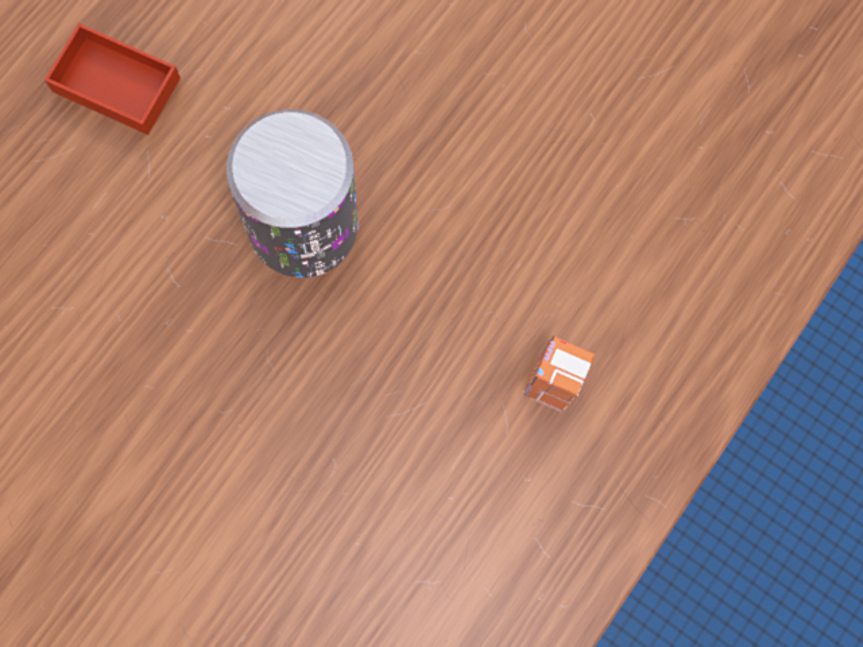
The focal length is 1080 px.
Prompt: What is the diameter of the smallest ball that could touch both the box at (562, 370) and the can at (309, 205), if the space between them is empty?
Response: ~0.144 m.

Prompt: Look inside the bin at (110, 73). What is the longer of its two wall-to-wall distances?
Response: ~0.072 m.

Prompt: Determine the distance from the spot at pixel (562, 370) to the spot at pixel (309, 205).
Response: ~0.180 m.

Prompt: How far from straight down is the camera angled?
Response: ~14°.

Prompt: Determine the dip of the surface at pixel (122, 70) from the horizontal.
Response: ~0°.

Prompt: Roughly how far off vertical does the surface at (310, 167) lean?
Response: ~90°.

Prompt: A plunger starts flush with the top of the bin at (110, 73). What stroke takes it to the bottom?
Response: ~0.016 m.

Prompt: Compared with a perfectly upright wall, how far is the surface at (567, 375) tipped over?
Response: ~90°.

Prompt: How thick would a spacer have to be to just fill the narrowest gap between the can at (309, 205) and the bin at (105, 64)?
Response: ~0.091 m.

